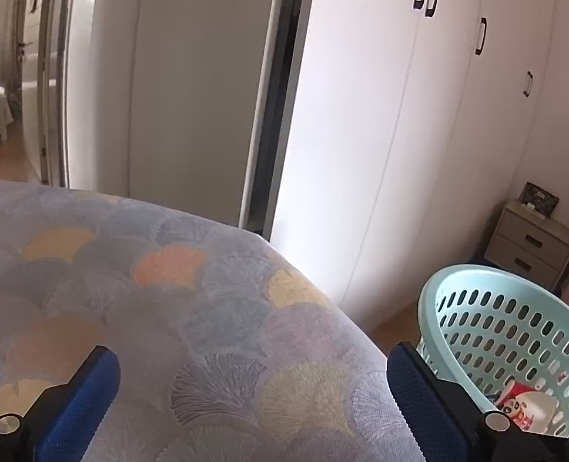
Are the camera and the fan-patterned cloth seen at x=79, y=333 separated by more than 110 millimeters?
Yes
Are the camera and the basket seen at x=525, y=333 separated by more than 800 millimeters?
No
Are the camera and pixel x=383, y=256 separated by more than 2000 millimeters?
No
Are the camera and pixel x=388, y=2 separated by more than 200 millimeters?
Yes
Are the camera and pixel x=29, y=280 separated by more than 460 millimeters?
No
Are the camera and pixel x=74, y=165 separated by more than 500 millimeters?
Yes
